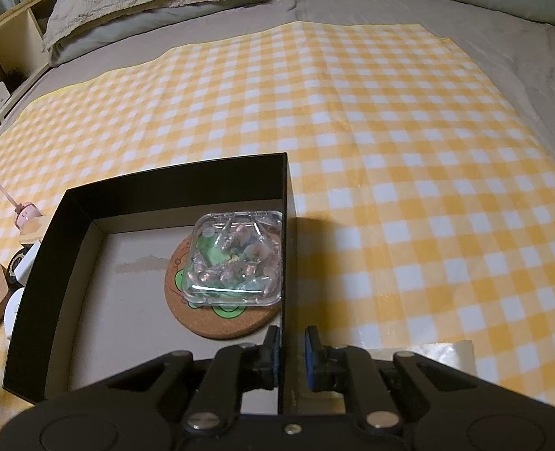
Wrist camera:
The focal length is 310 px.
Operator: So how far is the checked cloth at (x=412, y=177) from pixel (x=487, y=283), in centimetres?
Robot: 11.5 centimetres
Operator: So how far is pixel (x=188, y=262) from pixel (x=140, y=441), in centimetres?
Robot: 18.2 centimetres
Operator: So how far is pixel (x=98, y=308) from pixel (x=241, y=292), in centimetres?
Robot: 13.6 centimetres
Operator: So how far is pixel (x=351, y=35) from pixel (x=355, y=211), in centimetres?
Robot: 41.0 centimetres
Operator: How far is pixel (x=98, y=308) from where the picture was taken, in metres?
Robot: 0.225 metres
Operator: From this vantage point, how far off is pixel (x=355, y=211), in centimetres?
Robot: 24.2 centimetres
